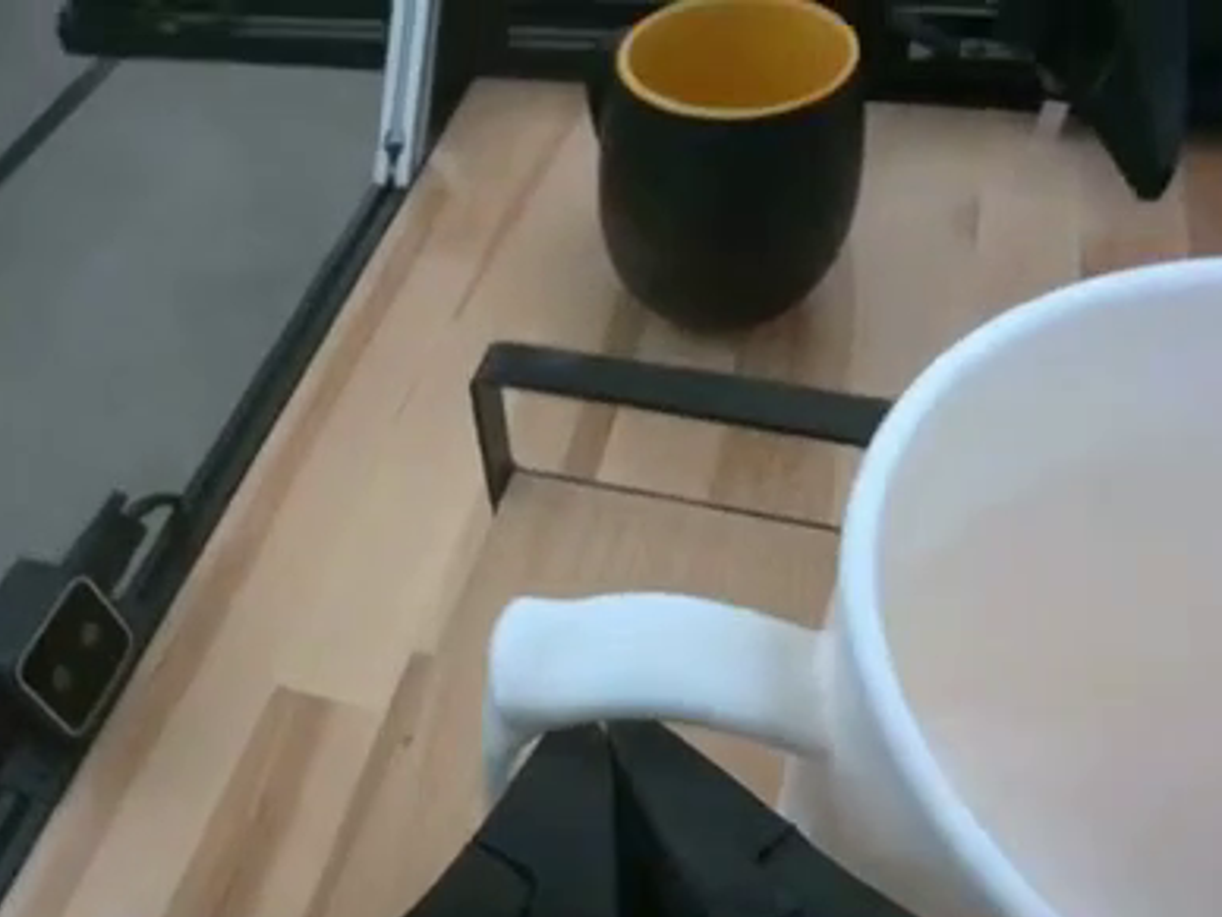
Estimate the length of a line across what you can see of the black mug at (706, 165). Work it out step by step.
True size ≈ 9.9 cm
Edge pixels: (599, 165), (861, 165)
Apparent size = 861 − 599 = 262 px
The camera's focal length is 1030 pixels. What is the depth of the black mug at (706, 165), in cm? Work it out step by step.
Depth = focal length × true size / apparent size = 1030 × 9.9 / 262 = 38.9 cm
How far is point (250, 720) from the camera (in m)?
0.35
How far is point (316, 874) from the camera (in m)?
0.32
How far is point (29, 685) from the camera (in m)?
0.32
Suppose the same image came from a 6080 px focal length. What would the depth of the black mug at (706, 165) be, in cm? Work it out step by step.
Depth = focal length × true size / apparent size = 6080 × 9.9 / 262 = 229.7 cm
